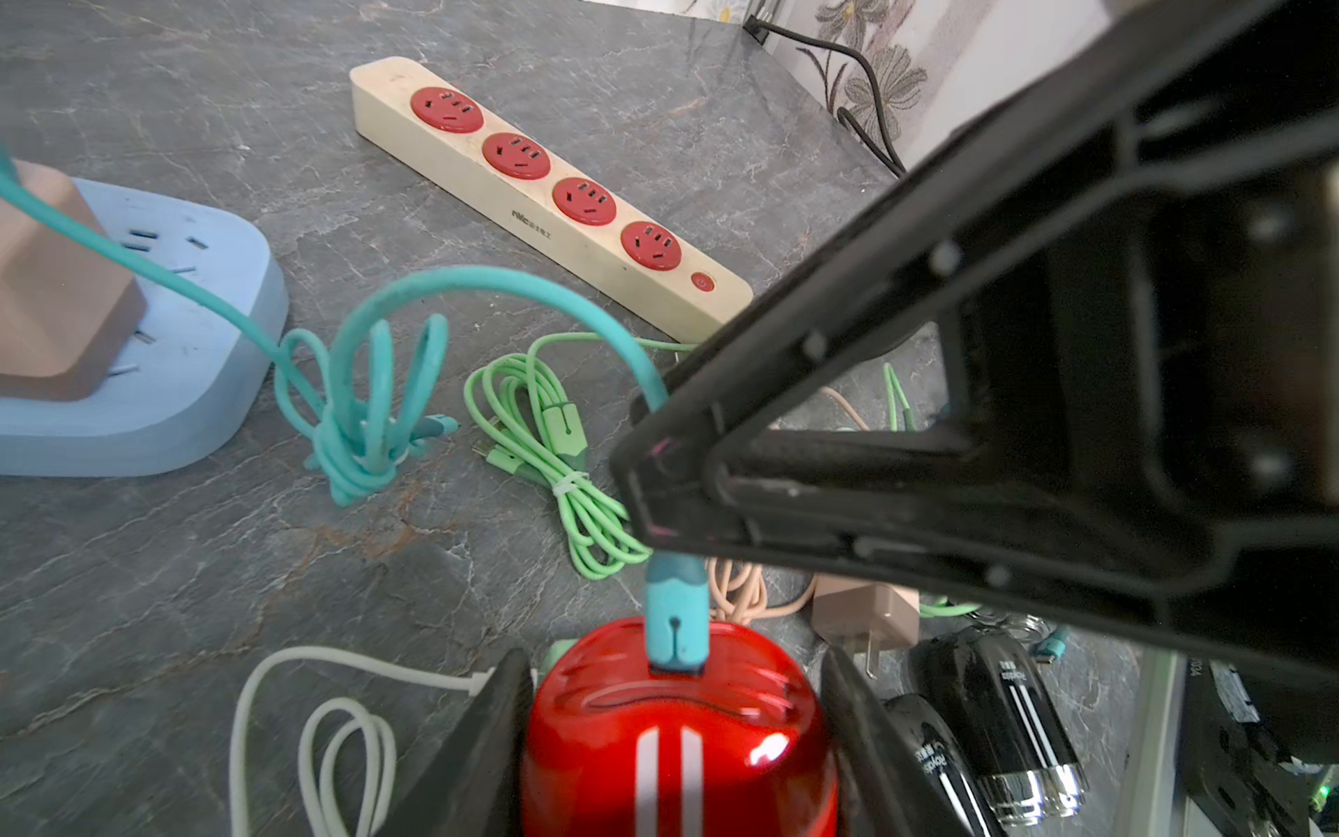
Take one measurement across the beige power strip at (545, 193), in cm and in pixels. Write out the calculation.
Actual size ~ 5.1 cm
Edges: (517, 236), (566, 162)
Size in the image = sqrt((566 - 517)**2 + (236 - 162)**2) = 89 px
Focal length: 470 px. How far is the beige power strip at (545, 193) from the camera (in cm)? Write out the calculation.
Distance from the camera = focal length * actual size / size in the image = 470 * 5.1 / 89 = 26.9 cm
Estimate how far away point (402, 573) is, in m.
0.166
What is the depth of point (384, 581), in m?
0.163
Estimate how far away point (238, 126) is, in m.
0.238
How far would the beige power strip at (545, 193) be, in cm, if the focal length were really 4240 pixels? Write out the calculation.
Distance from the camera = focal length * actual size / size in the image = 4240 * 5.1 / 89 = 243.0 cm
